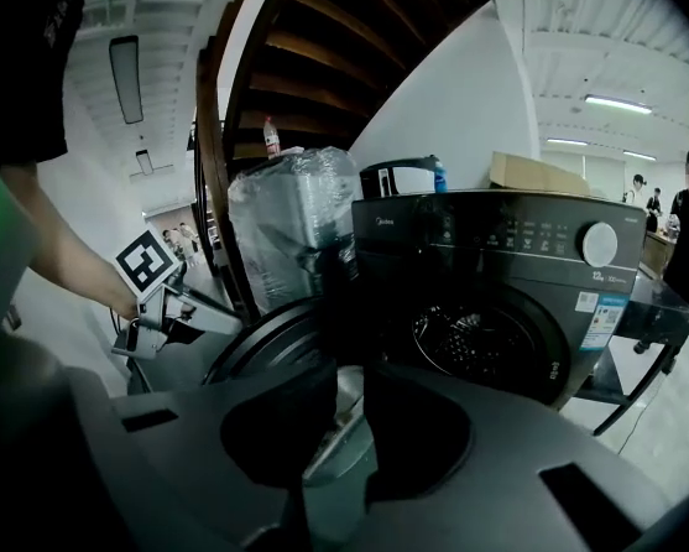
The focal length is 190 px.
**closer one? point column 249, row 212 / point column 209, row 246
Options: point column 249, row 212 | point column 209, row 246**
point column 249, row 212

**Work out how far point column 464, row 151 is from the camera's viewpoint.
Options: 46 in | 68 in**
46 in

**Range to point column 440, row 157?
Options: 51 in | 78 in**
51 in

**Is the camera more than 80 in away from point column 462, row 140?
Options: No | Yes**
No

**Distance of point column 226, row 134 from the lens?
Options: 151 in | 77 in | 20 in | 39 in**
39 in

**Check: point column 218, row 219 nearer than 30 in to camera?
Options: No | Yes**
No

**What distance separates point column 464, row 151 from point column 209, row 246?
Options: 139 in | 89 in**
139 in

